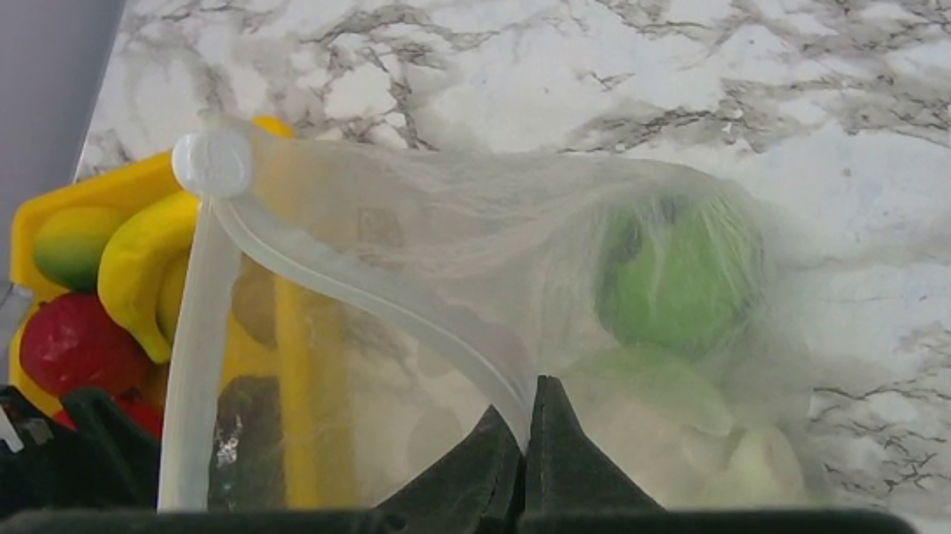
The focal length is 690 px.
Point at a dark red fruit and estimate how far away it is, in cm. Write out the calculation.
Location: (72, 346)
Edge pixels: (39, 310), (114, 395)
Size in pixels = √((114 - 39)² + (395 - 310)²) = 113 px
Physical size ≈ 7.4 cm
Depth = focal length · physical size / size in pixels = 690 · 7.4 / 113 = 45.2 cm
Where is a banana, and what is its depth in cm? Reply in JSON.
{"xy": [157, 232], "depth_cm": 41.8}
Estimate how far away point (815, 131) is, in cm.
35.0
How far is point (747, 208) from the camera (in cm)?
35.8
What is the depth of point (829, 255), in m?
0.340
